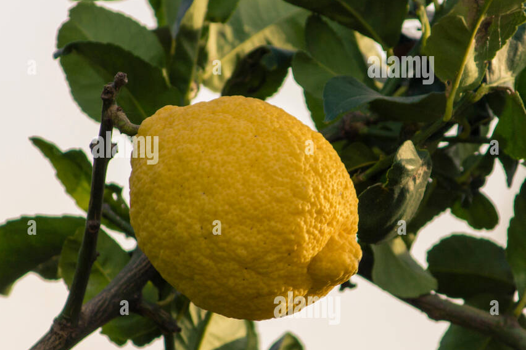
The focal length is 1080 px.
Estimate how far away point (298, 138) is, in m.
0.37
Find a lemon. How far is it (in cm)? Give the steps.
Position in the image: (242, 206)
Edge pixels: (140, 129), (341, 281)
Size in pixels = sqrt((341 - 140)^2 + (281 - 129)^2) = 252 px
Real size ≈ 8.6 cm
Depth = focal length * real size / size in pixels = 1080 * 8.6 / 252 = 36.9 cm
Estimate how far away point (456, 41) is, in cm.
41.0
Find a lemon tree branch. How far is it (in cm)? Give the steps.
Position in the image: (95, 203)
Edge pixels: (73, 323), (119, 73)
Size in pixels = sqrt((119 - 73)^2 + (323 - 73)^2) = 254 px
Real size ≈ 8.9 cm
Depth = focal length * real size / size in pixels = 1080 * 8.9 / 254 = 37.8 cm
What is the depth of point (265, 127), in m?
0.37
